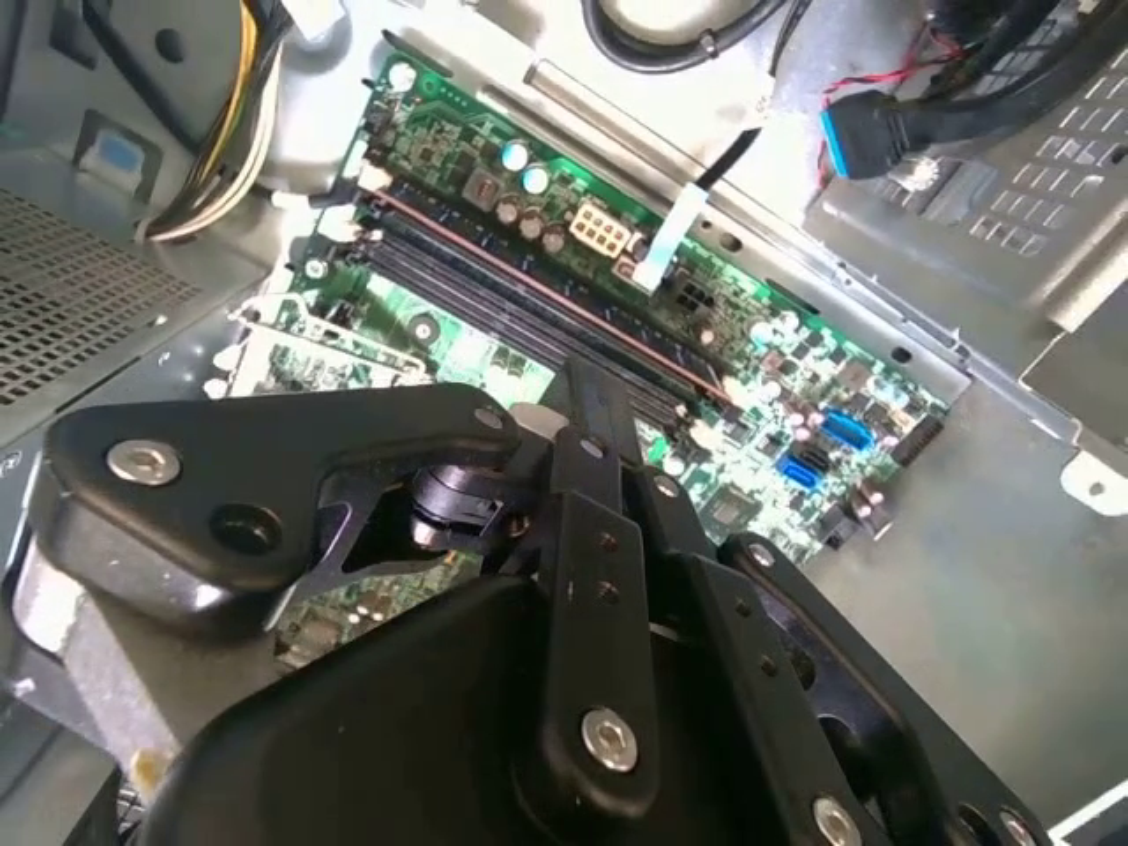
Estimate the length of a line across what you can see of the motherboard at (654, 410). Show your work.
True size ≈ 24.4 cm
Endpoints: (319, 222), (878, 536)
Apparent size = √((878 - 319)² + (536 - 222)²) = 641 px
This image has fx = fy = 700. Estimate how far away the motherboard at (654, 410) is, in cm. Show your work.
Distance = focal length · true size / apparent size = 700 · 24.4 / 641 = 26.6 cm
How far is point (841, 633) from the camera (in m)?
0.103
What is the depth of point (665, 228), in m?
0.227
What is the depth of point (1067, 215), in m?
0.133
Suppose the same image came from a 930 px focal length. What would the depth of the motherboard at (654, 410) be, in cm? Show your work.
Distance = focal length · true size / apparent size = 930 · 24.4 / 641 = 35.4 cm
